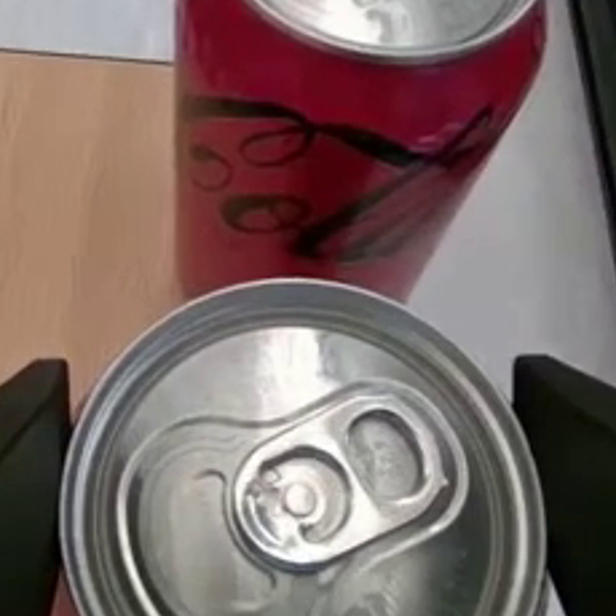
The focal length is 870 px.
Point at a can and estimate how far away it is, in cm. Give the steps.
Position in the image: (301, 496)
Endpoints: (62, 515), (542, 515)
Apparent span = 542 - 62 = 480 px
Real span ≈ 5.3 cm
Depth = focal length · real span / apparent span = 870 · 5.3 / 480 = 9.6 cm
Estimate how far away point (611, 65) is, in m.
0.349
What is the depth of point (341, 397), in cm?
10.4
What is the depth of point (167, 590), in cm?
9.3
